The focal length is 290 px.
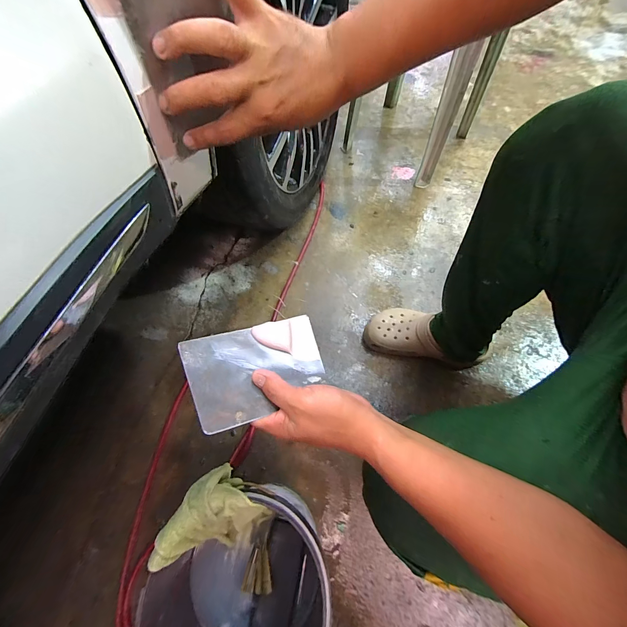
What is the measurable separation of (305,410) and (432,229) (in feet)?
2.562

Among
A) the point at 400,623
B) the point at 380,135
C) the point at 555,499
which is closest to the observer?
the point at 555,499

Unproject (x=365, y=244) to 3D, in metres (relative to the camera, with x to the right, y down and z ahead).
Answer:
(0.153, -0.203, 0.843)

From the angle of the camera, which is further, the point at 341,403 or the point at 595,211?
the point at 595,211

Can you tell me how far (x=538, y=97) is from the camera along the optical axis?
111.8cm

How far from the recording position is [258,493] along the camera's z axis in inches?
15.59

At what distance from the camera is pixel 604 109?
270mm

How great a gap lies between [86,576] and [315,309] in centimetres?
69.9

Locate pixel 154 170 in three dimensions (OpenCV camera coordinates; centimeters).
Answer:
(-15.5, -13.9, 28.0)

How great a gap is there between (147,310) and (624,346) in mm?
895

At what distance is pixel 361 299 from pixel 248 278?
1.037 feet

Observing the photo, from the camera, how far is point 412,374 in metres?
0.689

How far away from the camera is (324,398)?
0.859 ft

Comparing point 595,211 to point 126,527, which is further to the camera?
point 126,527

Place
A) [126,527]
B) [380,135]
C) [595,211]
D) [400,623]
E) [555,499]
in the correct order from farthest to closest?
1. [380,135]
2. [126,527]
3. [400,623]
4. [595,211]
5. [555,499]

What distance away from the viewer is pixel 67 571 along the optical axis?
0.541m

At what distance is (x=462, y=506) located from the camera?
243 millimetres

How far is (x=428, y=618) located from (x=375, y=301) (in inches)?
24.89

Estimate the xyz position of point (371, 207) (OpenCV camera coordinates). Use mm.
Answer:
(179, -328, 893)

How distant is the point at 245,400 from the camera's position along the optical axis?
0.926 feet

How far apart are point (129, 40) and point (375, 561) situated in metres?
0.796

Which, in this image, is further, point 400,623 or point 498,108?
point 498,108

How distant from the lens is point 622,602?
0.705ft
